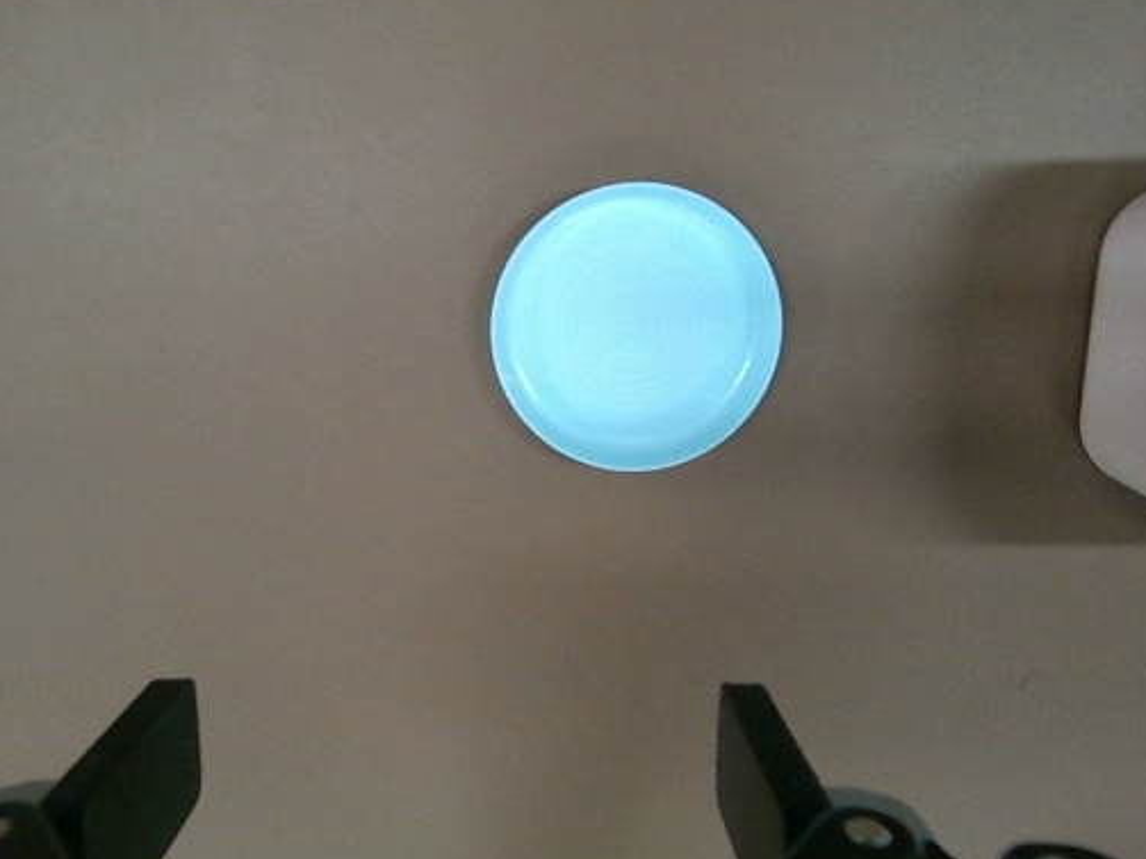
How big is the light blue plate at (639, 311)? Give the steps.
True size ≈ 18.6 cm
Edges: (493, 326), (782, 326)
Size in pixels = 782 − 493 = 289 px
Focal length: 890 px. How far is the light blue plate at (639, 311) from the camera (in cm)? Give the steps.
Depth = focal length × true size ÷ size in pixels = 890 × 18.6 ÷ 289 = 57.3 cm
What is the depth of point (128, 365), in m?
0.592
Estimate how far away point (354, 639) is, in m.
0.629
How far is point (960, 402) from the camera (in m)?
0.593
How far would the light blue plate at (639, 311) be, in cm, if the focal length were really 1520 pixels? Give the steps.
Depth = focal length × true size ÷ size in pixels = 1520 × 18.6 ÷ 289 = 97.8 cm
